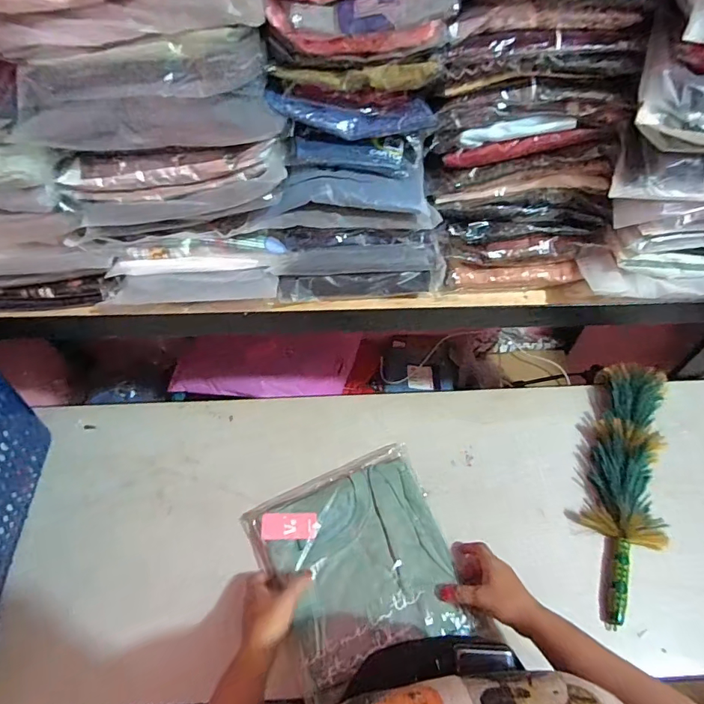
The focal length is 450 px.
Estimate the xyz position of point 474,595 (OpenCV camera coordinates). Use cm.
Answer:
(15.5, 30.6, 54.9)

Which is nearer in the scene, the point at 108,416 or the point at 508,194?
the point at 508,194

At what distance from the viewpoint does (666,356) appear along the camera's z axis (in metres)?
1.107

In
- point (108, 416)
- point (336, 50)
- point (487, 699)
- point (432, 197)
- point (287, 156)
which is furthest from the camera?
point (108, 416)

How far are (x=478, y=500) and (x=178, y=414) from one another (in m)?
0.534

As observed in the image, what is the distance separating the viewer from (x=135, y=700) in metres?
0.561

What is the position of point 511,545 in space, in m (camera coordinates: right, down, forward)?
(0.243, 0.296, 0.666)

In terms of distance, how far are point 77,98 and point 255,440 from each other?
526mm

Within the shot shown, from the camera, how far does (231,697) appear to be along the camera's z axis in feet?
1.386

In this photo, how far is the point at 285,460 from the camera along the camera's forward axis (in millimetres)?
783

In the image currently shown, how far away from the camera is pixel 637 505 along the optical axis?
0.654 metres

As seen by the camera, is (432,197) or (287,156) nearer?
(287,156)

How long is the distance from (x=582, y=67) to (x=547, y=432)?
0.536 meters

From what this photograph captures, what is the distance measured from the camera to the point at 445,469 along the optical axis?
736 millimetres

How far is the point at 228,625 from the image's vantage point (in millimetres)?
613

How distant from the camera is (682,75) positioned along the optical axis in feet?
1.526

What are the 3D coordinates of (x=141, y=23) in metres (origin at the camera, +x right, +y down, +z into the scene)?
(-0.210, -0.330, 0.480)

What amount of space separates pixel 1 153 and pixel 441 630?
798 mm

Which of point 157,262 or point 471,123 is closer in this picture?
point 471,123

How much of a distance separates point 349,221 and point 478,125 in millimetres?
210

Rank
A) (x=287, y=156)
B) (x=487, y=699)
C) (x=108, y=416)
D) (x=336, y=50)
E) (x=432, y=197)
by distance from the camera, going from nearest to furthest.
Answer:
(x=487, y=699) → (x=336, y=50) → (x=287, y=156) → (x=432, y=197) → (x=108, y=416)

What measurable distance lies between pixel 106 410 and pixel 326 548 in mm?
481

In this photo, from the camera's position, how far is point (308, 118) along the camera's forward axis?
0.594m
